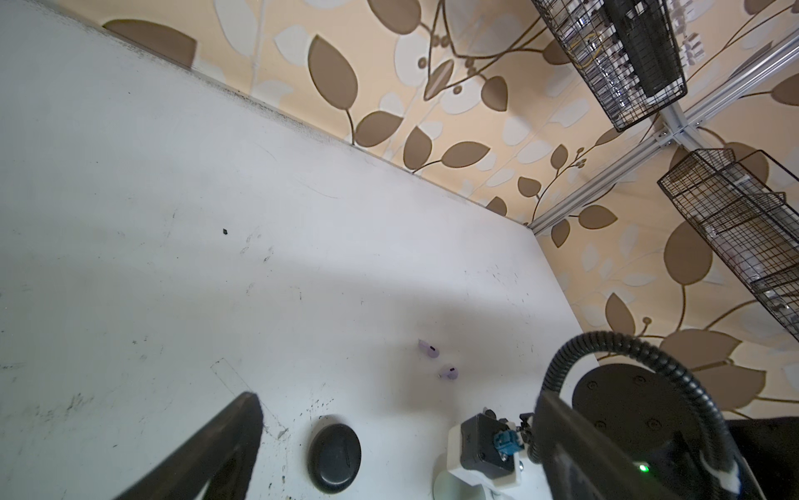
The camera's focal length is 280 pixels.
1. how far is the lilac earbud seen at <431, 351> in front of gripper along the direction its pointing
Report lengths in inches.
8.9 inches more.
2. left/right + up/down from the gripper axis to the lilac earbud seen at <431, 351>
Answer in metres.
Go 0.049 metres right and 0.204 metres down.
